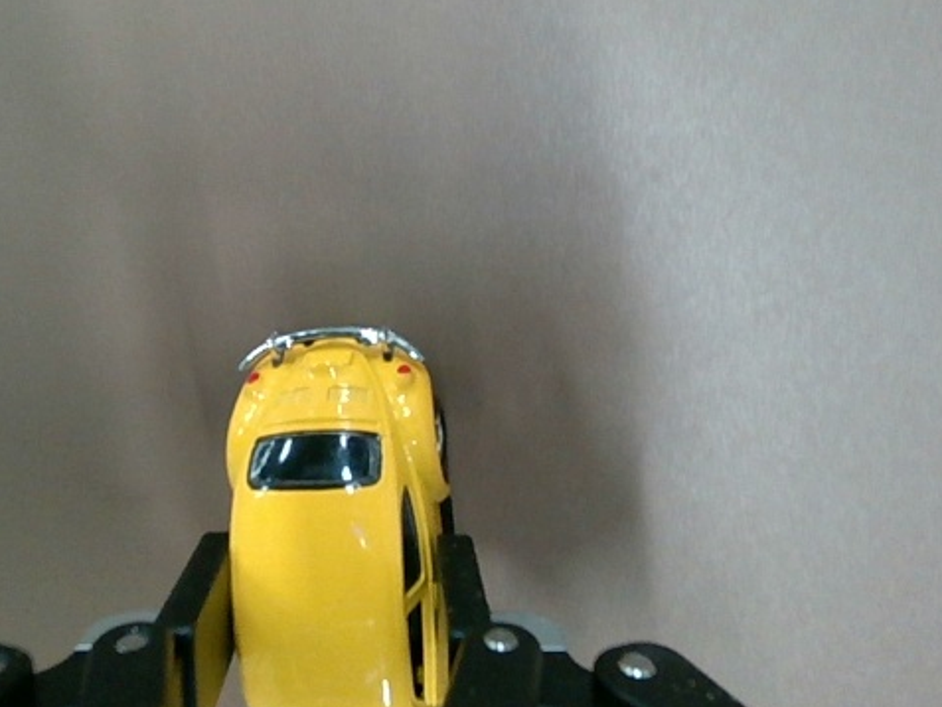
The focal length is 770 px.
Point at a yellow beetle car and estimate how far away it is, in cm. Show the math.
Location: (334, 433)
Edge pixels: (229, 541), (437, 536)
Span in the image = sqrt((437 - 229)^2 + (541 - 536)^2) = 208 px
Physical span: about 3.9 cm
Distance = focal length * physical span / span in the image = 770 * 3.9 / 208 = 14.4 cm
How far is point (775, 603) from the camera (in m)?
0.159
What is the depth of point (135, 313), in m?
0.182
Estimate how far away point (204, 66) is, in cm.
17.6
